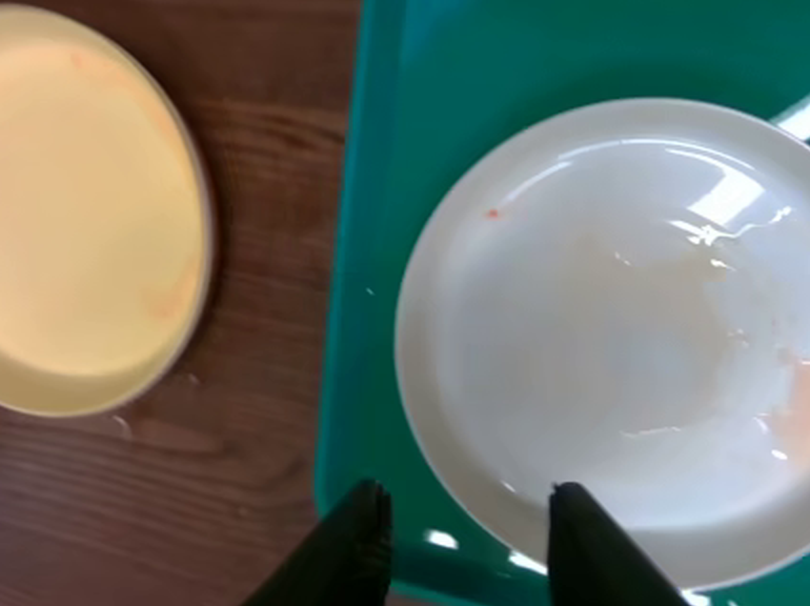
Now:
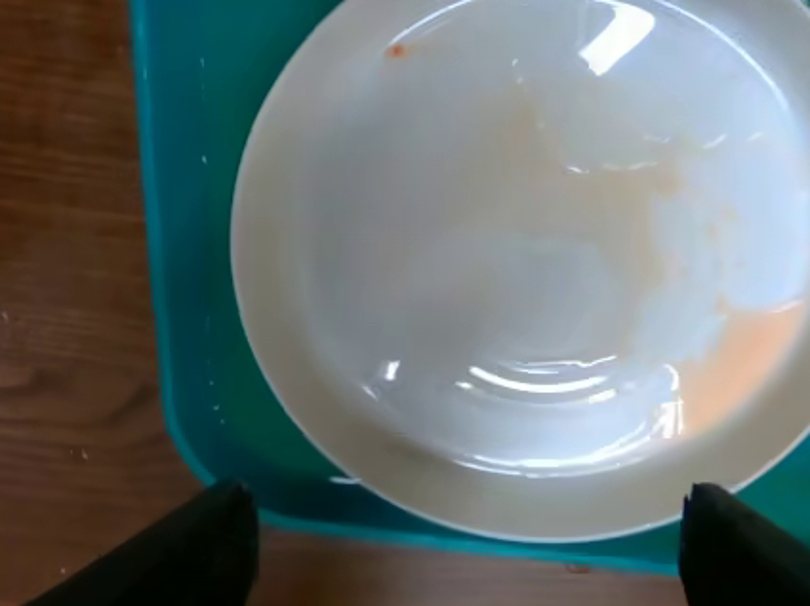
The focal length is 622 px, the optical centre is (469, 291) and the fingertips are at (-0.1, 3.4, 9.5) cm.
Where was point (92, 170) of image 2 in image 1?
[292, 295]
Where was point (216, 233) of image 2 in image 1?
[374, 346]
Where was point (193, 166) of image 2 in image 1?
[361, 295]
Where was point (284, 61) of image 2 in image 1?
[428, 216]
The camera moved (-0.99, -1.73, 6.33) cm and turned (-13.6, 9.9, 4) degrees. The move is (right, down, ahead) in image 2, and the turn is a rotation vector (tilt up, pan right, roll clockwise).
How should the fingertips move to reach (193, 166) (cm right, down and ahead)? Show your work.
In image 1: (361, 295)
Lens distortion: small
With the camera's turn undone = (361, 295) rotated by (13.6, -9.9, -4) degrees = (236, 153)
Disparity in x = 236 - 193 = 43 px
Pixels from centre = 236 - 469 = -233 px
Depth = (focal length * move right - pixels from centre * move ahead) / disparity = (622 * (-0.99) - (-233) * 6.33) / 43 = (-615.78 - (-1474.89)) / 43 = 859.11 / 43 = 20.0 cm
Right of the camera = (x - centre x) * depth / focal length = (193 - 469) * 20.0 / 622 = -8.9 cm
Down from the camera = (y - centre y) * depth / focal length = (166 - 291) * 20.0 / 622 = -4.0 cm
From the fingertips = (right, down, depth) - fingertips = (-8.9, -4.0, 20.0) - (-0.1, 3.4, 9.5) = (-8.8, -7.4, 10.5) cm
Is that point where the fingertips would close? no
